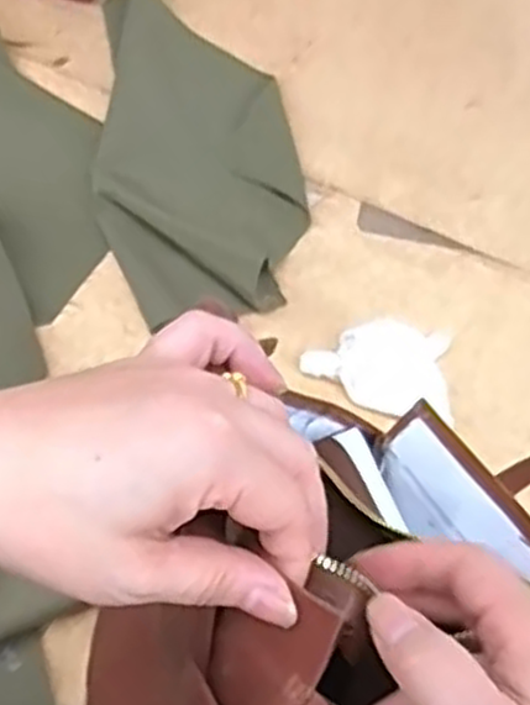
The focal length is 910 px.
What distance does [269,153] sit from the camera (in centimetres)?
72.1

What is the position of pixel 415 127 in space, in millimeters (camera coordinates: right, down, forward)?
(116, -171, 754)

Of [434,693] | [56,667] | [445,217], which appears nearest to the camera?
[434,693]

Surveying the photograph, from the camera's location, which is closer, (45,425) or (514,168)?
(45,425)

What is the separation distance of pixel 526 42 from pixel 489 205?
151mm

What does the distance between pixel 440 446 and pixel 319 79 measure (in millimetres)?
383

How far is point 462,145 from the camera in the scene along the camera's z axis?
74.7cm

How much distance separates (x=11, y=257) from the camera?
0.654 meters

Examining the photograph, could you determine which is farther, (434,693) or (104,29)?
(104,29)

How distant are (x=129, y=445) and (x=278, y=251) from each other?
1.518 feet

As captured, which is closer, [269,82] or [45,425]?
[45,425]

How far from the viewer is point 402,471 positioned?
0.498 metres

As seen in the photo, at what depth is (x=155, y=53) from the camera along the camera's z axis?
2.442 ft

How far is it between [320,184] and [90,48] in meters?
0.216

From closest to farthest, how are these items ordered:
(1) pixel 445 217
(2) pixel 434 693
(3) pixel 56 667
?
(2) pixel 434 693 < (3) pixel 56 667 < (1) pixel 445 217

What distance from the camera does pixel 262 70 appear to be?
75.1 cm

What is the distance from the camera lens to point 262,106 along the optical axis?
28.82 inches

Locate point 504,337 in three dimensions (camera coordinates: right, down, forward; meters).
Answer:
(0.172, -0.008, 0.679)

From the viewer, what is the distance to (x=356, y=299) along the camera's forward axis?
2.250 feet

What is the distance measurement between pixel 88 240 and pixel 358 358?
0.213 m

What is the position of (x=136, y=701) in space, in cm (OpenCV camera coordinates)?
(-5.7, 15.6, 38.5)

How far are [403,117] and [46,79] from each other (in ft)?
0.929

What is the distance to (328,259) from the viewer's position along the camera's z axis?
0.697m
